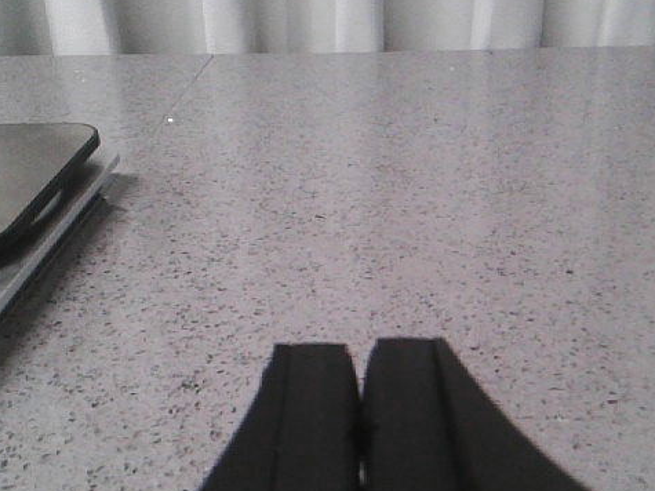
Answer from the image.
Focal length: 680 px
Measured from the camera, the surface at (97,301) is 30cm away.
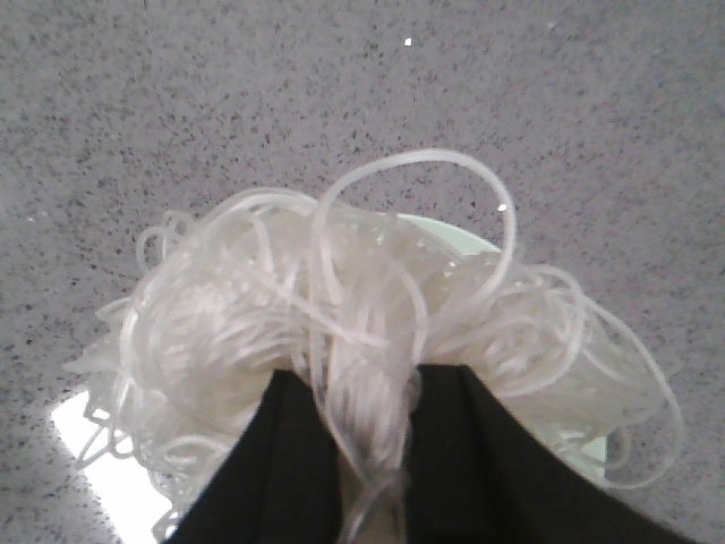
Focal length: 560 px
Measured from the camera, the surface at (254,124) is 31cm away.
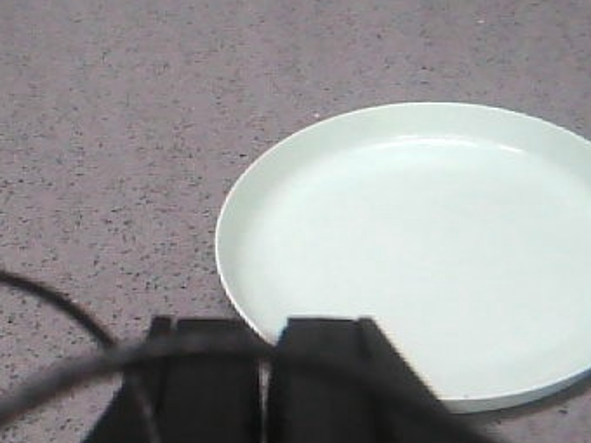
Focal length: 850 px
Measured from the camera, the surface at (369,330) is 11cm away.
